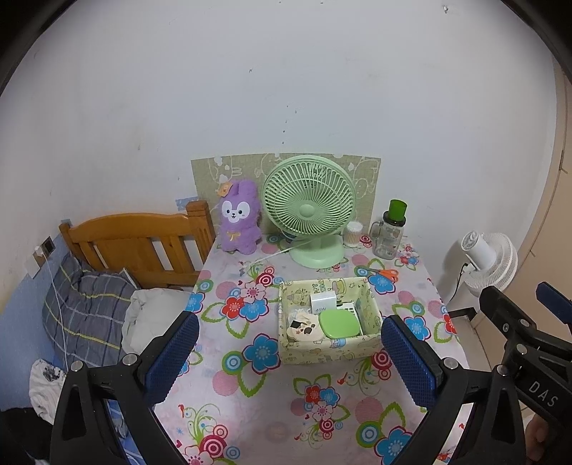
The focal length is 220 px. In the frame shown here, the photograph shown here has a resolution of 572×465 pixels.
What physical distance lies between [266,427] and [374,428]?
205 mm

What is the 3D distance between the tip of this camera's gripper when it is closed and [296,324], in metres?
0.333

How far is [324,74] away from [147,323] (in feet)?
2.876

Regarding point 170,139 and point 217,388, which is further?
point 170,139

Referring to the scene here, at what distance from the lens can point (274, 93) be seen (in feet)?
1.611

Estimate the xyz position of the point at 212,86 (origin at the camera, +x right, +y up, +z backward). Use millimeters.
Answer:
(-214, 463, -465)

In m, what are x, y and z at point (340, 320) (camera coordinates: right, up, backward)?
(0.109, -0.148, -0.441)

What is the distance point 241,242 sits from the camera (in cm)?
66.9

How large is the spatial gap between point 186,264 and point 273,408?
2.253 feet

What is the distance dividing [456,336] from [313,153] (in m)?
0.657

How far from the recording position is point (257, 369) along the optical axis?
40.7cm

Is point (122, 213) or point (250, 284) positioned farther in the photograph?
point (122, 213)

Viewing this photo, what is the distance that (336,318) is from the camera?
442mm

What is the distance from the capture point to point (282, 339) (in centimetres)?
36.1

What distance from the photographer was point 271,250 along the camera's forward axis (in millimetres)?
709

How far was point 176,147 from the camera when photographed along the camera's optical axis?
0.578m

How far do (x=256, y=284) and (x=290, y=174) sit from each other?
12.24 inches

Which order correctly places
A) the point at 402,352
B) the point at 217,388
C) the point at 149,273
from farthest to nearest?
1. the point at 149,273
2. the point at 217,388
3. the point at 402,352

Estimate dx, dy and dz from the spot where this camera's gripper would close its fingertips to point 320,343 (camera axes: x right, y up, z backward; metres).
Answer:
(0.055, -0.125, -0.221)

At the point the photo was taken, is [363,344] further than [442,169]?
No

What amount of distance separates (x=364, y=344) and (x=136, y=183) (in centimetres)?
86.7

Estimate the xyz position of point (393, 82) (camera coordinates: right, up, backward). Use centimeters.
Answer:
(30.3, 48.5, -44.0)

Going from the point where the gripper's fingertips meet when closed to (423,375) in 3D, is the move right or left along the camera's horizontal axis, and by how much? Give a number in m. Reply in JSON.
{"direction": "right", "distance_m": 0.055}

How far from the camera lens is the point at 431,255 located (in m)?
0.841

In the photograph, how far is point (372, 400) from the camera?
33.7 cm

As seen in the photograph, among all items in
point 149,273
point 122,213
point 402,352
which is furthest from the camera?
point 149,273

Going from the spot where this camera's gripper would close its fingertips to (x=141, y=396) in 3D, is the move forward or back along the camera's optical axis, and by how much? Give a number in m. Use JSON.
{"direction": "back", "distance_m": 0.080}
